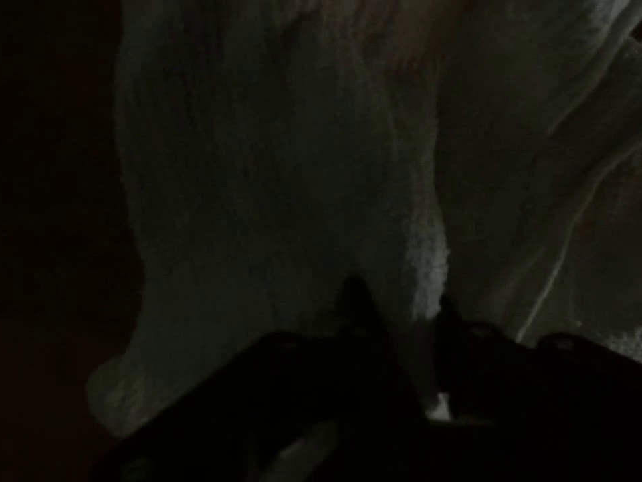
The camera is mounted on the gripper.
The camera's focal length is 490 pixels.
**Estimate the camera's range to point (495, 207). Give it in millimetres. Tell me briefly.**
The estimated depth of point (495, 207) from the camera is 168 mm.

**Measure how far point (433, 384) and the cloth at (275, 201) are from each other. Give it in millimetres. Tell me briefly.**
Measured in 3D, the distance from point (433, 384) to the cloth at (275, 201) is 70 mm.

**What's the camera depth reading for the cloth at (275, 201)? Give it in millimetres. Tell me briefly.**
The estimated depth of the cloth at (275, 201) from the camera is 151 mm.

